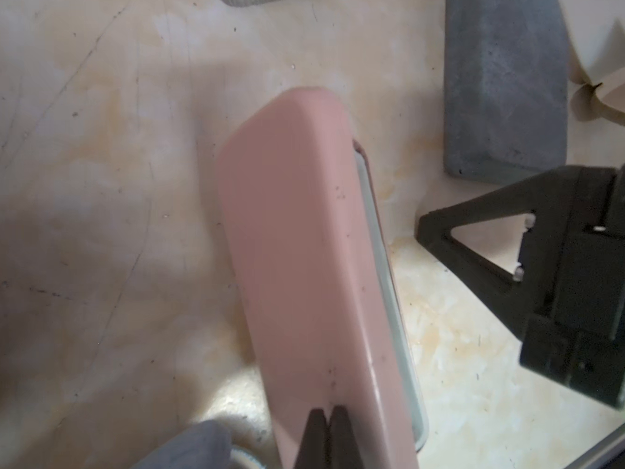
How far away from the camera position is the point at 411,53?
19.0cm

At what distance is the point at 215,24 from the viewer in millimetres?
156

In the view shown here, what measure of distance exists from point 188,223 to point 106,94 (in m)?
0.06

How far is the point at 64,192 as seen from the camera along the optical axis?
5.31 inches

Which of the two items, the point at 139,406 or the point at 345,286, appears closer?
the point at 345,286

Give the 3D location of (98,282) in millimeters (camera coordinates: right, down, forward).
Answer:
(-91, 20, 137)

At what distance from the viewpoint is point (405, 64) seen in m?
0.19

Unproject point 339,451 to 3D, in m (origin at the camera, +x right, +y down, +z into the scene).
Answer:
(0.007, 0.049, 0.073)

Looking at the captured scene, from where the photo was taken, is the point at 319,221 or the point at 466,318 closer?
the point at 319,221

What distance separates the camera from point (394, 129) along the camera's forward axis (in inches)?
7.27

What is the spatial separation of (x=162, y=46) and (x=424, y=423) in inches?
8.86

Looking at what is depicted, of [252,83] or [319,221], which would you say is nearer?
[319,221]

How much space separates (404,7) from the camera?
0.623 feet

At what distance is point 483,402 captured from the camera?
0.20m

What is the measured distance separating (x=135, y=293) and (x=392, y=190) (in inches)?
5.52

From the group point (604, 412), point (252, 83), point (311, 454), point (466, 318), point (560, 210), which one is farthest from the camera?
point (604, 412)

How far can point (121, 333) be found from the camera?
138mm

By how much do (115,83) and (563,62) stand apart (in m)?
0.24

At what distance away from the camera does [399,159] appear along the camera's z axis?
18.5 cm

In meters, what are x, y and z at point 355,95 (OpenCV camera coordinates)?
(0.025, -0.073, 0.178)

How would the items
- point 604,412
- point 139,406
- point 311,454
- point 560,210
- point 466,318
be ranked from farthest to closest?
point 604,412, point 466,318, point 139,406, point 560,210, point 311,454

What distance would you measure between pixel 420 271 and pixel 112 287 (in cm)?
15.9

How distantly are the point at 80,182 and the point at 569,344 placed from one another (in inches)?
7.53
